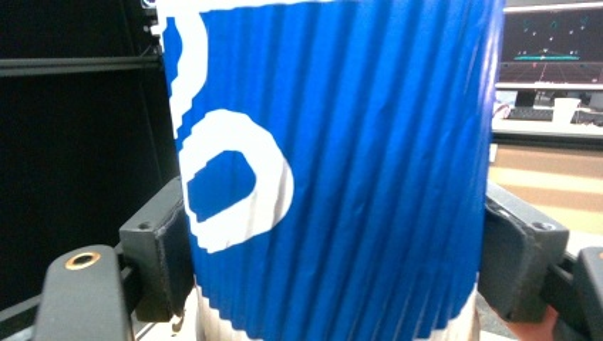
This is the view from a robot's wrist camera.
far object the blue cup at [334, 162] vs the spot at [41, 139]: spot at [41, 139]
which farther the spot at [556, 77] vs the spot at [100, 104]: spot at [556, 77]
distance from camera to the spot at [61, 90] (inches): 34
3D distance between the blue cup at [334, 162] and the spot at [73, 148] (inches): 43
closer to camera (the spot at [73, 148] vs the spot at [512, 51]): spot at [73, 148]
viewer distance to the spot at [137, 147] (inches): 44
the spot at [41, 139] to the spot at [61, 90] dist (inches): 6
